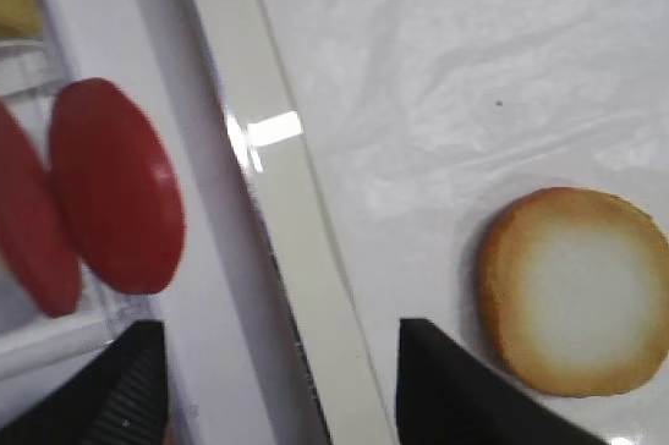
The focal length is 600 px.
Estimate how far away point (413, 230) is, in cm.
28.1
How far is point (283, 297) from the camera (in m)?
0.277
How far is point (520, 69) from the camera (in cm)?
28.5
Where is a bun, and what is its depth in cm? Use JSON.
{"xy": [572, 263], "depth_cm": 27.3}
